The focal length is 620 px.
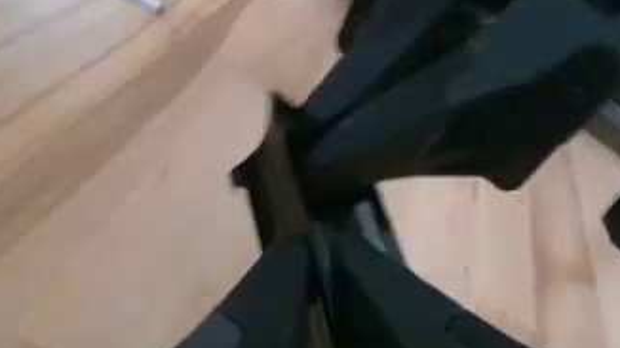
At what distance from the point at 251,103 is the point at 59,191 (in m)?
0.16

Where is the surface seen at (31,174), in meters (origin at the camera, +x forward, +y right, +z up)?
(0.272, -0.127, 0.000)

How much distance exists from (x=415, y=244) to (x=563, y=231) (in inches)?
6.56

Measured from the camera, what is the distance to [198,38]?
17.02 inches

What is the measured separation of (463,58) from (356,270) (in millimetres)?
77

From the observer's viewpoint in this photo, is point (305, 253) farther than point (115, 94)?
No

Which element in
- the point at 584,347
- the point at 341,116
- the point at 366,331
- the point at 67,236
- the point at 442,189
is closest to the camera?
the point at 366,331

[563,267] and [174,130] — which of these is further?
[563,267]

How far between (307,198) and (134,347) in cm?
14.1

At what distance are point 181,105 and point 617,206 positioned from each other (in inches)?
9.82

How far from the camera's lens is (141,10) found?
0.42m

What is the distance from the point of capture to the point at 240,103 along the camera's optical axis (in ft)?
1.30

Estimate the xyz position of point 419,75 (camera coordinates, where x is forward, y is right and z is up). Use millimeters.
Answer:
(144, 25, 23)

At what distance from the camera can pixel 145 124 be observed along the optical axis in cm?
33.6

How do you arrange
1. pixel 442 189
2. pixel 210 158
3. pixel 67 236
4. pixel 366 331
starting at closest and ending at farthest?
pixel 366 331, pixel 67 236, pixel 210 158, pixel 442 189

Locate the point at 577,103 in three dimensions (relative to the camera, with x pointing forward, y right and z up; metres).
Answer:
(0.153, 0.064, 0.017)

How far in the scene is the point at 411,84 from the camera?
0.466ft

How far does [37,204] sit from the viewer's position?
0.26m

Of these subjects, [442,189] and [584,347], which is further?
[442,189]

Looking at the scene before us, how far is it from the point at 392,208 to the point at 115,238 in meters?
0.19

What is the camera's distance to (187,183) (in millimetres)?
318

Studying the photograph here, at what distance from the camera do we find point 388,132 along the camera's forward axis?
5.31 inches

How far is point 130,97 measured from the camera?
0.35 m
